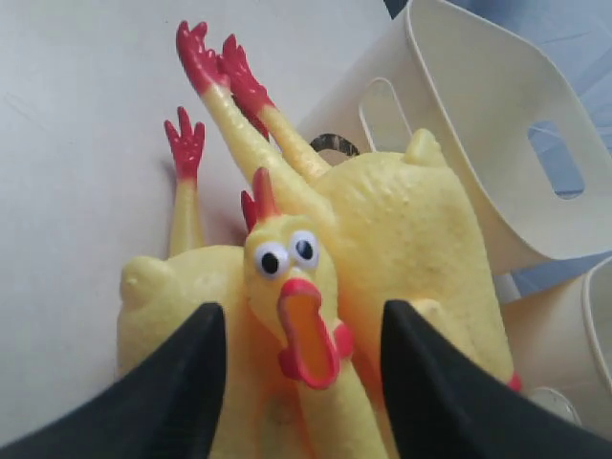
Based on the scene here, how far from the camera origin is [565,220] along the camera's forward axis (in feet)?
1.32

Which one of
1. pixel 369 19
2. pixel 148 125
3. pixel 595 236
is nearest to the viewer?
pixel 148 125

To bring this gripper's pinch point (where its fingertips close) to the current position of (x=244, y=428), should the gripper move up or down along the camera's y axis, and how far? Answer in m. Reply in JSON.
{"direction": "down", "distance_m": 0.048}

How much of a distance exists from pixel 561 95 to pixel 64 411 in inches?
17.10

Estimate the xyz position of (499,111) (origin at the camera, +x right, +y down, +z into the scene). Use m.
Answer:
(0.181, -0.091, 0.440)

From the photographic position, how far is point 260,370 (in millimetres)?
175

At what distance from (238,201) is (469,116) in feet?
0.82

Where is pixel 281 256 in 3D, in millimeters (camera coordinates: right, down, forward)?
(-7, 15, 147)

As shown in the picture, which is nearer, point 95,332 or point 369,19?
point 95,332

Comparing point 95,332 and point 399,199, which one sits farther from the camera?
point 95,332

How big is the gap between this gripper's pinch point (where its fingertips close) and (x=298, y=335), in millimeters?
30

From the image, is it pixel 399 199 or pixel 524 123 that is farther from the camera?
pixel 524 123

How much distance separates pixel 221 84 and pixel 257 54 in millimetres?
195

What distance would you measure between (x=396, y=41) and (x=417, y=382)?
0.23 metres

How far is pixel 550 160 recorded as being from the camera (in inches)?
17.60

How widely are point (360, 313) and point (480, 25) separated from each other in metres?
0.26

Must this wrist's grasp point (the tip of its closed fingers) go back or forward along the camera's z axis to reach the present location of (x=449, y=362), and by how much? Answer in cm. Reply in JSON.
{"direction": "back", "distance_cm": 3.5}

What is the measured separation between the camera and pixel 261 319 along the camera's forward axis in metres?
0.16

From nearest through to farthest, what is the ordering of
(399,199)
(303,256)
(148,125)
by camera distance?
1. (303,256)
2. (399,199)
3. (148,125)

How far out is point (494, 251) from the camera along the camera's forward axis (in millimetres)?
251

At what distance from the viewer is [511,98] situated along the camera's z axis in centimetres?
43.0

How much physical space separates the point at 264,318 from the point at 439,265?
7.9 centimetres

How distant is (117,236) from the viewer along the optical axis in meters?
0.26

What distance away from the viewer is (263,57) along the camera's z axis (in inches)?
15.85

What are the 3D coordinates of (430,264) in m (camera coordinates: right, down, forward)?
(0.051, 0.022, 0.191)

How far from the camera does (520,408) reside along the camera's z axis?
0.07m

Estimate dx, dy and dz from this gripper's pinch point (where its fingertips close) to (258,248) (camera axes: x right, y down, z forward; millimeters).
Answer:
(-14, -20, 29)
